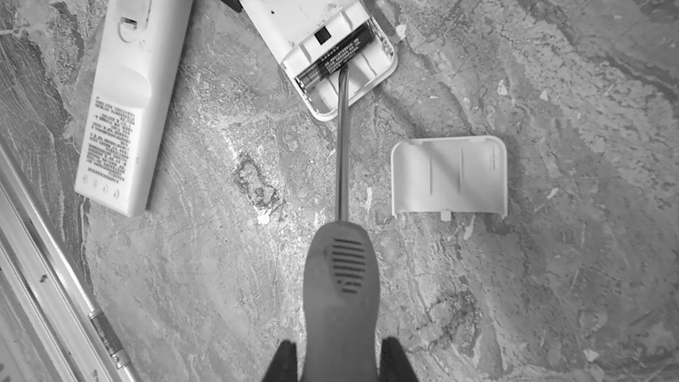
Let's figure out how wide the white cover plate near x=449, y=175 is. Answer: 37 millimetres
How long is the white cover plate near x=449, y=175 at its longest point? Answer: 58 millimetres
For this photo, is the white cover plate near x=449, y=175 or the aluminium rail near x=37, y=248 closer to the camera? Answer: the white cover plate
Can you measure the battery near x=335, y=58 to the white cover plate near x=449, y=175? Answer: 82 millimetres
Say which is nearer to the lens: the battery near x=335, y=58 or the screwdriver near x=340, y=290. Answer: the screwdriver
